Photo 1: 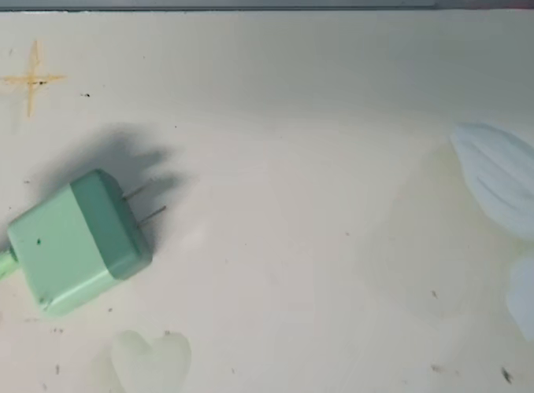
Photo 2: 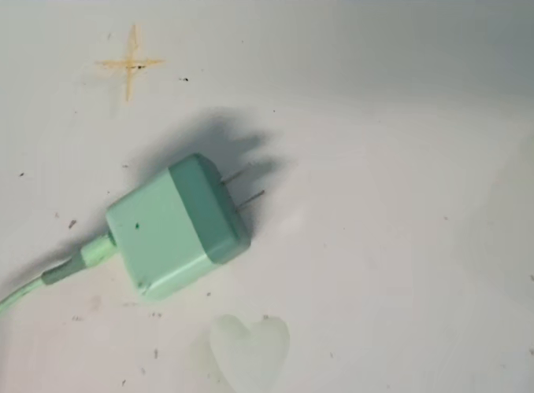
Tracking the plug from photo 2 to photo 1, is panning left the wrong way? No.
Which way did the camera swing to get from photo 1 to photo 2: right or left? Left.
